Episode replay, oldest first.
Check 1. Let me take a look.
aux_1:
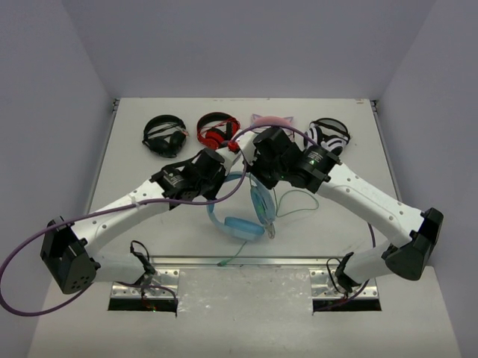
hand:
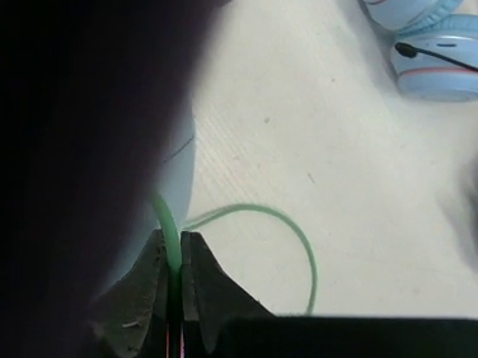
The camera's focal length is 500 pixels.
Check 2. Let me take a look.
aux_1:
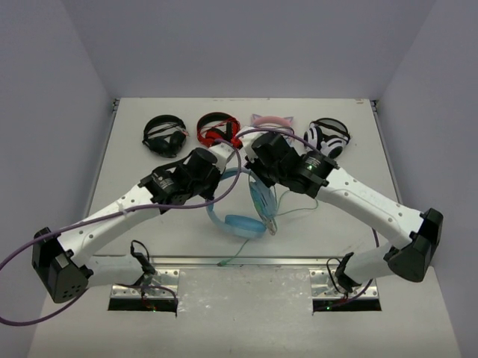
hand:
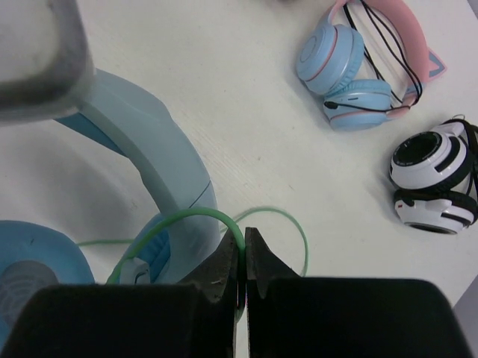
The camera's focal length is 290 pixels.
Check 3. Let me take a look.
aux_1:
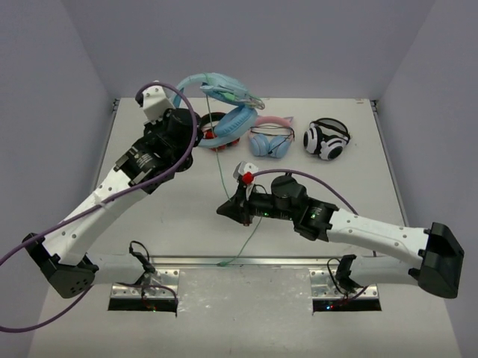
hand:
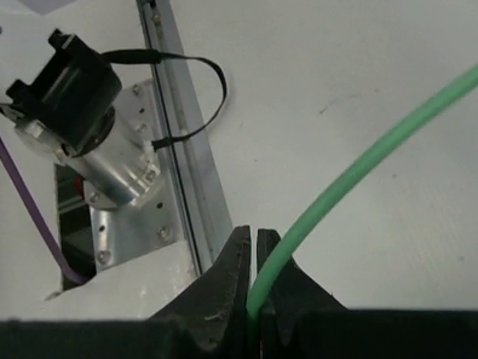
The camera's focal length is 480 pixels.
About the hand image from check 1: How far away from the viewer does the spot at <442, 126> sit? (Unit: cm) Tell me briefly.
Looks like 45.1 centimetres.

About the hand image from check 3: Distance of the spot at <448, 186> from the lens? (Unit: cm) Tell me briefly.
About 38.0 centimetres.

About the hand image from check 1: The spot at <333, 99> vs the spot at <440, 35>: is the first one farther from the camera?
Yes.

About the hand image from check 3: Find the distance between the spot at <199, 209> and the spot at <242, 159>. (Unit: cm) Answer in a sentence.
That's roughly 6.3 centimetres.

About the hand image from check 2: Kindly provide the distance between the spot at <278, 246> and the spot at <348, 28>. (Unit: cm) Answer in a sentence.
That's roughly 29.1 centimetres.

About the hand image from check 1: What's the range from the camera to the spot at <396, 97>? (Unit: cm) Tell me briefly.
Close to 43.2 centimetres.

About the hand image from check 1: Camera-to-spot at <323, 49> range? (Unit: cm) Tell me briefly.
Depth: 40.4 centimetres.

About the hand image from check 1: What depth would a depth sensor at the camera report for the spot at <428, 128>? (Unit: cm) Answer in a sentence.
It's 44.6 centimetres away.

